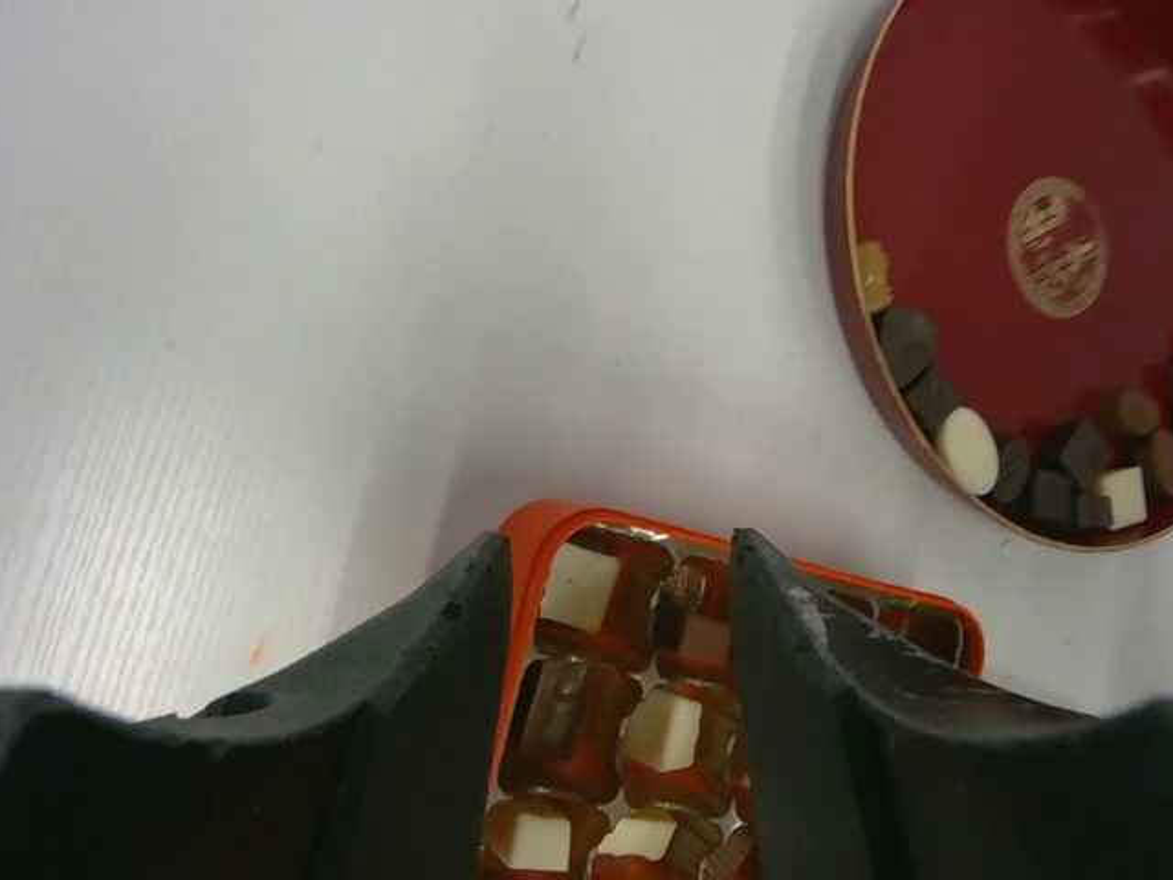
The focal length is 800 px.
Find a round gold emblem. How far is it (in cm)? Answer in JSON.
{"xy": [1054, 233], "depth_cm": 39.6}
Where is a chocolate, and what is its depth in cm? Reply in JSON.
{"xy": [909, 343], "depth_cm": 33.6}
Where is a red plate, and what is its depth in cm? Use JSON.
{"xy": [1060, 105], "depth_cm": 40.0}
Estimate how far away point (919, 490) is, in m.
0.363
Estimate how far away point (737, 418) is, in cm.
32.6
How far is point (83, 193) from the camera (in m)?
0.237
